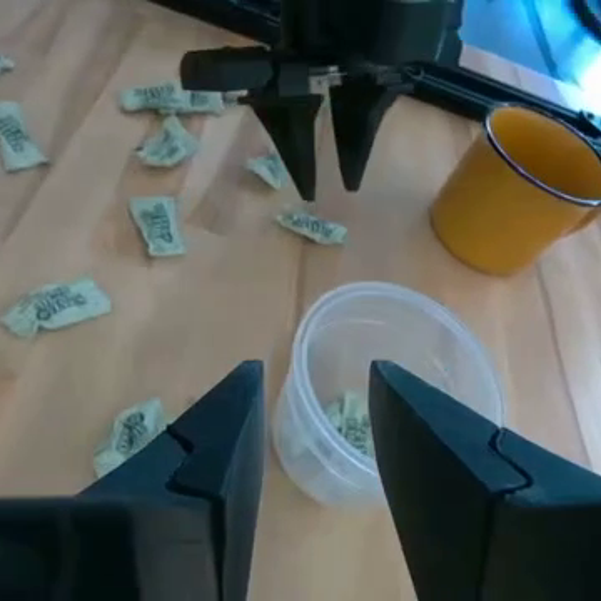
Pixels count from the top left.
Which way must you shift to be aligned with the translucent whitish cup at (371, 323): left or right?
Right
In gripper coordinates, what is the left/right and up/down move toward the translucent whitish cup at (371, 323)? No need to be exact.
Right 4 centimetres and down 6 centimetres
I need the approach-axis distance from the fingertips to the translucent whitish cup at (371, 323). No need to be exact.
Approx. 18 centimetres
